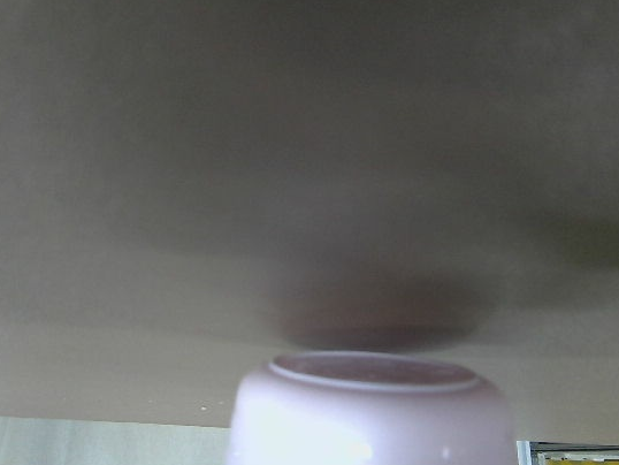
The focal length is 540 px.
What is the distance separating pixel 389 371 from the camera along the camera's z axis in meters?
0.103

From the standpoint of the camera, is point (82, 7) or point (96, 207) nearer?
point (82, 7)

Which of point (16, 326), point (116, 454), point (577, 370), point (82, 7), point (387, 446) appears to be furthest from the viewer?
point (116, 454)

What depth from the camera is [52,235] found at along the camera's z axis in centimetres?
7.2

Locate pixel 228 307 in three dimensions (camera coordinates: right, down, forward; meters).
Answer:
(-0.016, 0.015, 0.104)

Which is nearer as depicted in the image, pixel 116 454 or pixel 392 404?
pixel 392 404

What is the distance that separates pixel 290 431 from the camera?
9.0 cm

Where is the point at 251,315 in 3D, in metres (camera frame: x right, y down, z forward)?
(-0.012, 0.017, 0.109)

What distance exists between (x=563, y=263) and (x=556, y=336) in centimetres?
4.9

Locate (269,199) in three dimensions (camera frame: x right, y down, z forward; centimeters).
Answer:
(-0.4, -0.4, 5.9)

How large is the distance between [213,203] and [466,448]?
5.9 centimetres

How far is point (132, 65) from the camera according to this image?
0.040 meters

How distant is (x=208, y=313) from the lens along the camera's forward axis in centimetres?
10.9

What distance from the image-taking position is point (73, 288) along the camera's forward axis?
0.315 feet

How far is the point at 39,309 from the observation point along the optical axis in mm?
111

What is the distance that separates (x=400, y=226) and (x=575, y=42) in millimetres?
32

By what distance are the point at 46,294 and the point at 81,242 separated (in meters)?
0.033

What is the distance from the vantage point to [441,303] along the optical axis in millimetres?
95

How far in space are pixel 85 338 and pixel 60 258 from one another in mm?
67

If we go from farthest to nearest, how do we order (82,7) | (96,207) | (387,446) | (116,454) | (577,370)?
(116,454) > (577,370) > (387,446) > (96,207) > (82,7)

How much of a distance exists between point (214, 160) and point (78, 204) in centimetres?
2.1

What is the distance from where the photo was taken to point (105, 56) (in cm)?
3.9

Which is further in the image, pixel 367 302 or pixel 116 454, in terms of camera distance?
pixel 116 454
